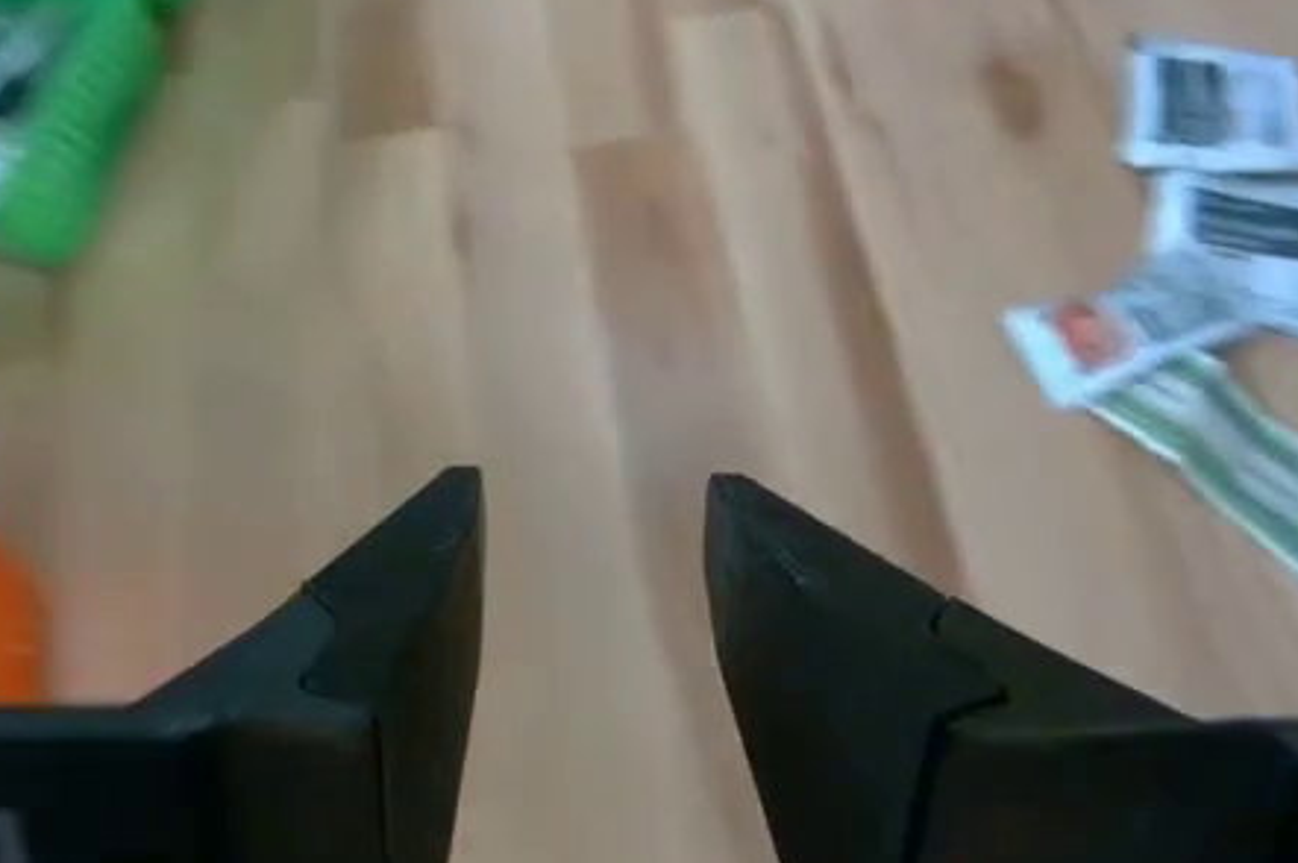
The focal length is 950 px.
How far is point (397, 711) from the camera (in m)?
0.058
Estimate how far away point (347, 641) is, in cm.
6.5
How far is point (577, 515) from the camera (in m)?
0.279
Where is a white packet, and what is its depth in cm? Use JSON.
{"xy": [1217, 101], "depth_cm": 31.0}
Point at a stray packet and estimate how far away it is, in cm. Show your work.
Position in the image: (1099, 339)
Edges: (1027, 365), (1221, 280)
Size in the image = sqrt((1221 - 1027)^2 + (365 - 280)^2) = 212 px
Actual size ≈ 6.6 cm
Distance from the camera = focal length * actual size / size in the image = 950 * 6.6 / 212 = 29.6 cm
